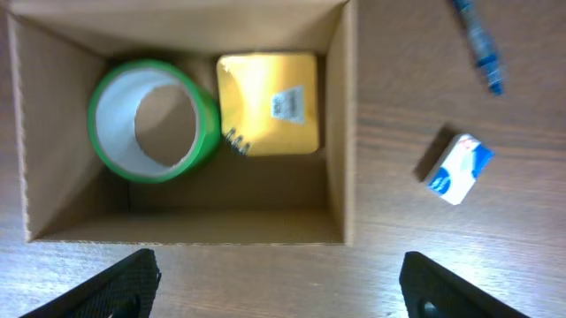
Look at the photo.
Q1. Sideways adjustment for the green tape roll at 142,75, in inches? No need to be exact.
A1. left: 4 inches

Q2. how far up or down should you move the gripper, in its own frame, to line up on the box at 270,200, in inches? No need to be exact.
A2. down: 3 inches

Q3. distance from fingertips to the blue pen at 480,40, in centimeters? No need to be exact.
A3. 26 centimeters

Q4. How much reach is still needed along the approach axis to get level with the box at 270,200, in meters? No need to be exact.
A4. 0.15 meters

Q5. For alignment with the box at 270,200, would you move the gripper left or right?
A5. left

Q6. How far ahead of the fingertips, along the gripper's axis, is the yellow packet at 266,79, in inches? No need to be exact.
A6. 6 inches

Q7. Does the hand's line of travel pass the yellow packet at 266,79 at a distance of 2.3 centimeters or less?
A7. no

